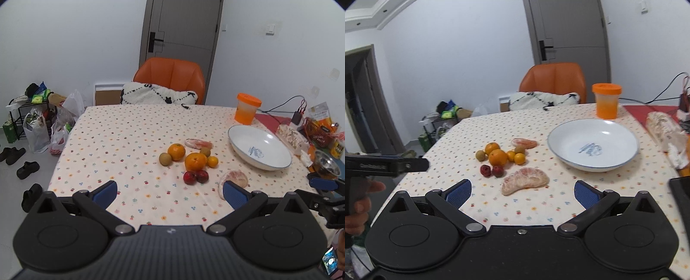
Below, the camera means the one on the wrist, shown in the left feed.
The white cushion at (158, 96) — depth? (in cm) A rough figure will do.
95

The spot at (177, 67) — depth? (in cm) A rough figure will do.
102

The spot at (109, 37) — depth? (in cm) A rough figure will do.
132

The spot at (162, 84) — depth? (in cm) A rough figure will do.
105

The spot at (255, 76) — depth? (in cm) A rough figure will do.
117

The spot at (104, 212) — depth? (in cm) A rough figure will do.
7

